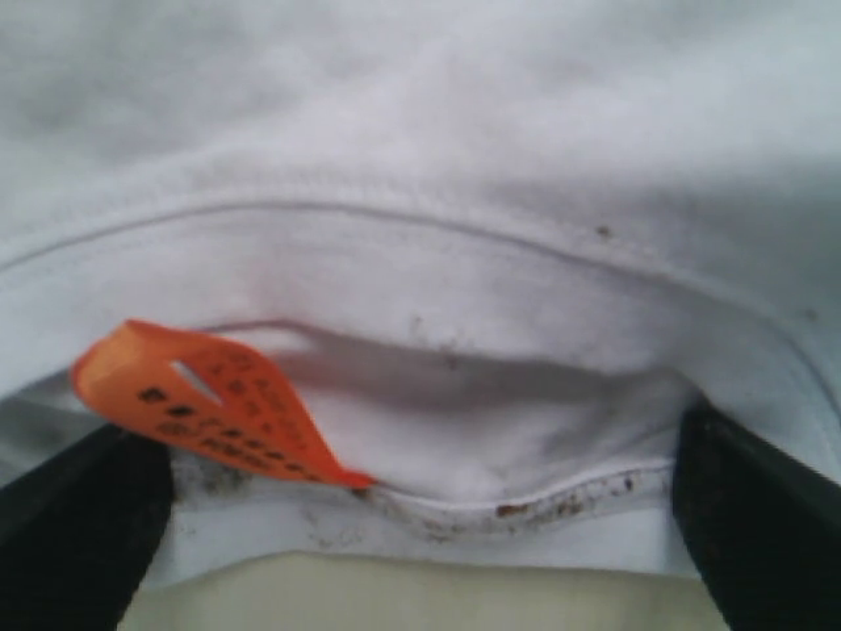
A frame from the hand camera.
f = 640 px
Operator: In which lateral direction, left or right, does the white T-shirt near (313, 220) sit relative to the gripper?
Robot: left
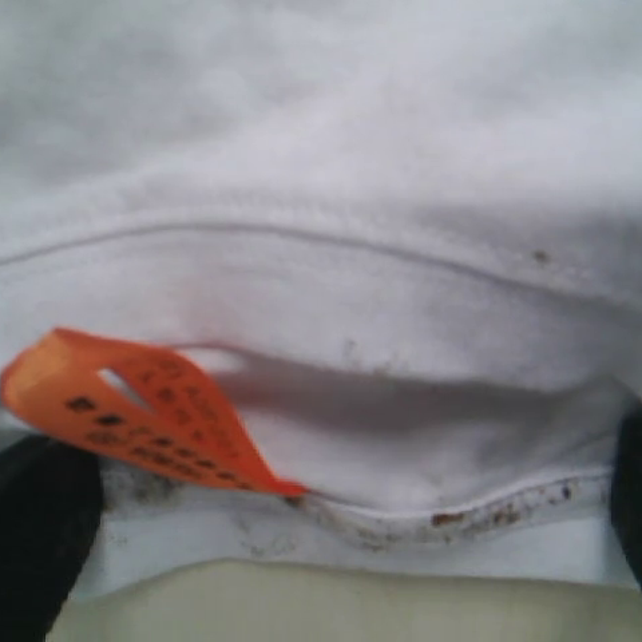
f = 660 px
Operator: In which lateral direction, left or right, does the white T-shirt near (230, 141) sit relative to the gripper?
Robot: left
